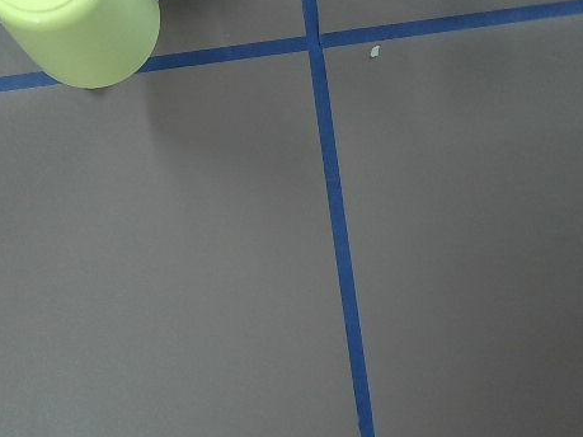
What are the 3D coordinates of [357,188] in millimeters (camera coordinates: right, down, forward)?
(44, -20, 396)

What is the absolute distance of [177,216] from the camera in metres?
0.390

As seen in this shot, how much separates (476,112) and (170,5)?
0.216m

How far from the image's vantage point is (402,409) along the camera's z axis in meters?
0.401

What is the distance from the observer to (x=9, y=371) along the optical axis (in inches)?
15.26

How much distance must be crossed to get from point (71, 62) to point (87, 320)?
186 mm

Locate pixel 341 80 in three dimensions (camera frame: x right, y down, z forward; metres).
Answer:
(0.033, -0.092, 0.393)

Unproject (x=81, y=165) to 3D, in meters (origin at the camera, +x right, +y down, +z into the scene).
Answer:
(-0.140, -0.035, 0.386)

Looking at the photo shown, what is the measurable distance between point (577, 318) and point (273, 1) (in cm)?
29.2

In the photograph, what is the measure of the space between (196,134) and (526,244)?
9.12 inches

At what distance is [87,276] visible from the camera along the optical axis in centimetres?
38.8

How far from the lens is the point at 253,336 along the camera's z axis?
0.395 meters

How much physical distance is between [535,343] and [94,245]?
0.300 m

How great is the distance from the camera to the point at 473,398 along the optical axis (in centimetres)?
40.3

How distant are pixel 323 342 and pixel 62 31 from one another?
253 mm

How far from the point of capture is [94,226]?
0.388m

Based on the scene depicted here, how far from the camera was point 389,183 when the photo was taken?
15.62 inches

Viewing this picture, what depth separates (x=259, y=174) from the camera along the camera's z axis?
392 millimetres
